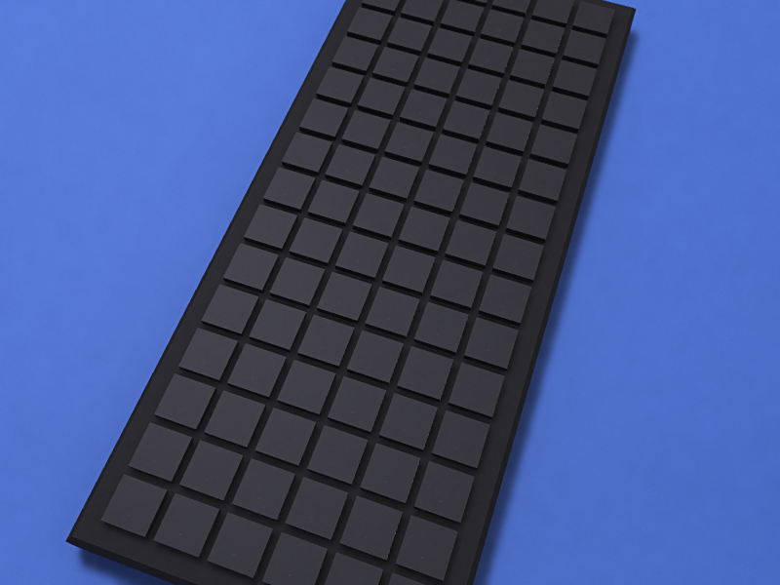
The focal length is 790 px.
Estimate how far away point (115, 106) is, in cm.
35.7
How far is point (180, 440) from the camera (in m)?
0.270
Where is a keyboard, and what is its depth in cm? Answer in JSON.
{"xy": [370, 307], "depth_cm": 29.7}
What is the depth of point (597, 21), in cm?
36.0
